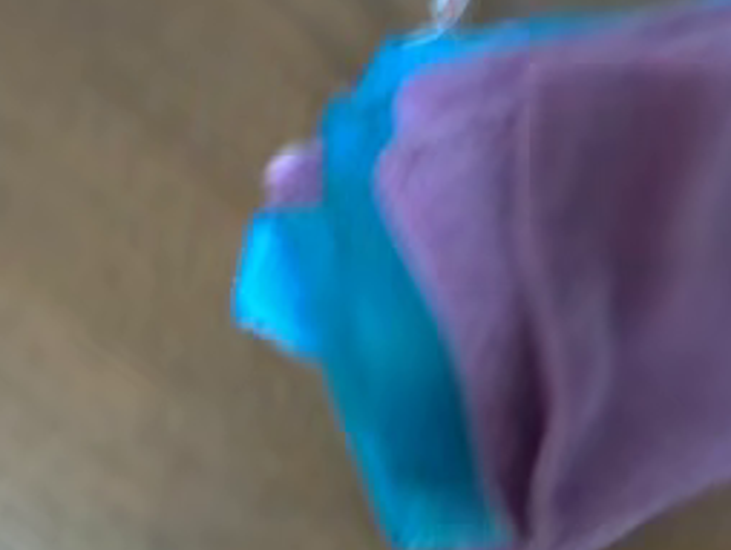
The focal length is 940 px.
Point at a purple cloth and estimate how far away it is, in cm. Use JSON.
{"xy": [697, 226], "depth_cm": 22.8}
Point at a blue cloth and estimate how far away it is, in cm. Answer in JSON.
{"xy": [381, 384], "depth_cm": 24.2}
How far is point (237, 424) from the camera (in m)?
0.308
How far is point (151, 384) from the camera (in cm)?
30.2
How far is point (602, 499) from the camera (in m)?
0.222
